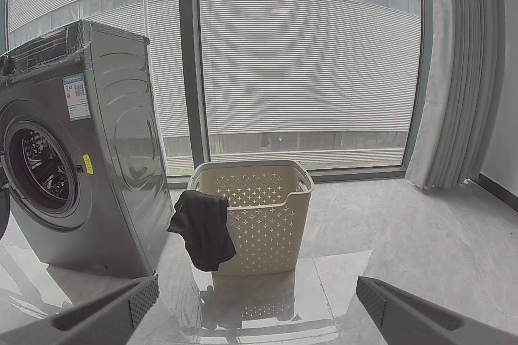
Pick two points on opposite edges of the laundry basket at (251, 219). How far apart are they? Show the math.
Physical size ≈ 41.7 cm
Edges: (249, 161), (254, 274)
Size in pixels = sqrt((254 - 249)^2 + (274 - 161)^2) = 113 px
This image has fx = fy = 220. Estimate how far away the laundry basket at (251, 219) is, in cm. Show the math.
Depth = focal length * physical size / size in pixels = 220 * 41.7 / 113 = 81.2 cm
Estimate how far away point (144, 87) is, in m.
0.712
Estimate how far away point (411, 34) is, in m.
1.070
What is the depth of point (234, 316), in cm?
59.6
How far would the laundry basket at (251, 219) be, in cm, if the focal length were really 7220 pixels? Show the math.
Depth = focal length * physical size / size in pixels = 7220 * 41.7 / 113 = 2664.4 cm
